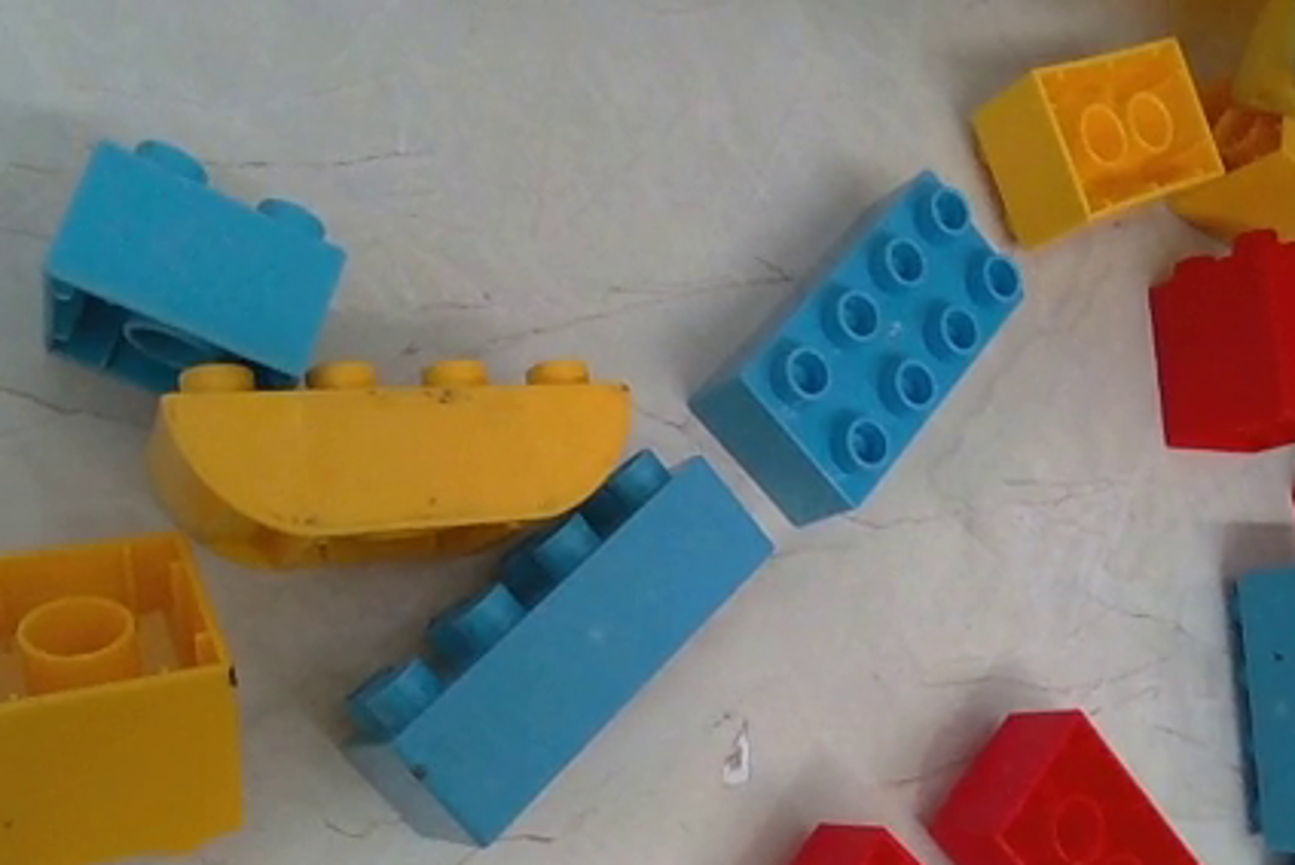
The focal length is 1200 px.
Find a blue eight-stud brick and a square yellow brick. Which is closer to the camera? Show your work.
Blue eight-stud brick: at (862, 340), depth ≈ 20.7 cm
Square yellow brick: at (80, 704), depth ≈ 13.7 cm
Depths: 13.7 < 20.7
Answer: square yellow brick
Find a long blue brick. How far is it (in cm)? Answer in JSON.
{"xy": [563, 646], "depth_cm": 16.6}
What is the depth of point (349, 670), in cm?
18.2
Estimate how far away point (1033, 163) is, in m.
0.246
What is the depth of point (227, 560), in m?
0.176
